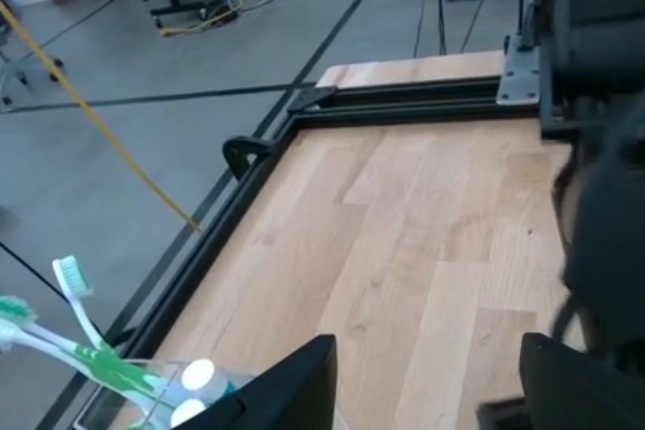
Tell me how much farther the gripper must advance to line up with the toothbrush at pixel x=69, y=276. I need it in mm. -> Roughly 206 mm ahead of the tips.
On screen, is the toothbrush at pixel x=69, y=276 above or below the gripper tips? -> In the picture, the toothbrush at pixel x=69, y=276 is above the gripper tips.
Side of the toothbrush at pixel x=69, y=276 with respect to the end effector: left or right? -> Hmm, left.
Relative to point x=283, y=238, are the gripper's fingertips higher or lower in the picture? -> In the picture, the gripper's fingertips appear lower than point x=283, y=238.
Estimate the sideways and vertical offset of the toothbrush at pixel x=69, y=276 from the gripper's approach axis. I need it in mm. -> It's 229 mm to the left and 61 mm down.
